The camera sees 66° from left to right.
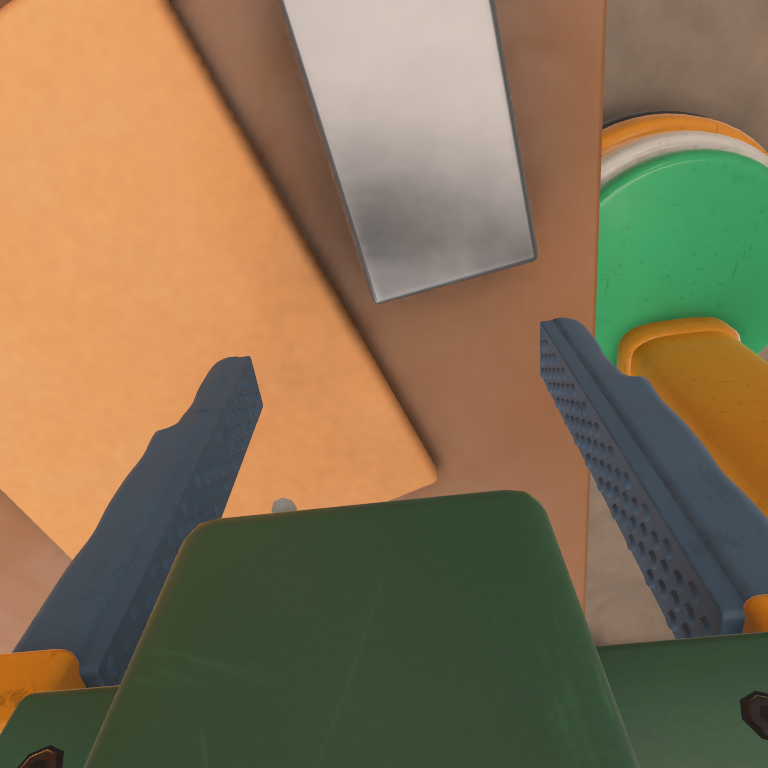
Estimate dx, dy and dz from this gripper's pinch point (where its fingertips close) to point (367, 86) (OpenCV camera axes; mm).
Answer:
(-8, -69, -20)

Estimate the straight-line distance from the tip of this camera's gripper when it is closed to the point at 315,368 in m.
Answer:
0.05

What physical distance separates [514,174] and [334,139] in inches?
1.91

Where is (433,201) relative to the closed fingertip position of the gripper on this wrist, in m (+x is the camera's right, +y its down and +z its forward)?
(0.010, -0.044, -0.007)

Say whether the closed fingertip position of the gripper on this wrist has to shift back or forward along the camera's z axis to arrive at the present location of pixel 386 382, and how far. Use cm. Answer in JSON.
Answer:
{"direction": "forward", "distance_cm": 4.7}

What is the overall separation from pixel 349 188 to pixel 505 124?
0.143 ft

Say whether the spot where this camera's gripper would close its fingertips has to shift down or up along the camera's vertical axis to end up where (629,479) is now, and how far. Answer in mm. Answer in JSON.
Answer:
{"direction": "down", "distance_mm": 22}

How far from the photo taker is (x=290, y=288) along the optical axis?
196 millimetres

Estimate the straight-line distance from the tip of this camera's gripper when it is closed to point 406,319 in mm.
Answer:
45

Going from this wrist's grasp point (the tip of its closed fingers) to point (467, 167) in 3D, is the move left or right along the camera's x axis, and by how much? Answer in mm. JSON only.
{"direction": "right", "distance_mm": 19}

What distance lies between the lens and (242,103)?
0.581 ft

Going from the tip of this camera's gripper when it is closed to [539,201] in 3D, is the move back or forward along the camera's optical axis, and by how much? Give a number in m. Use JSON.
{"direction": "forward", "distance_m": 0.022}

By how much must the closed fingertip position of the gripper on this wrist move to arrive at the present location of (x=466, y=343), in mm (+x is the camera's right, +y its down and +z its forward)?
(26, -9, 45)

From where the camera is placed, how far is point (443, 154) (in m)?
0.16

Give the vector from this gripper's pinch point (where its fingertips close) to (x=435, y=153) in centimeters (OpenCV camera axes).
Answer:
(1.0, -5.5, -1.3)

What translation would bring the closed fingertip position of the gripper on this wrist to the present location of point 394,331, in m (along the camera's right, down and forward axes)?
(0.000, -0.013, 0.043)

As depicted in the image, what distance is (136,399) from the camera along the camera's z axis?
21.5cm

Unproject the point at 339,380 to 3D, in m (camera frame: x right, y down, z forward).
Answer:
(-0.016, -0.001, 0.212)

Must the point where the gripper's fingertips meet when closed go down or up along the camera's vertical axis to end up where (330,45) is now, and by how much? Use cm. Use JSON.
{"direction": "up", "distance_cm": 7.7}

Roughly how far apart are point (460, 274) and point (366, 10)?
0.07 metres
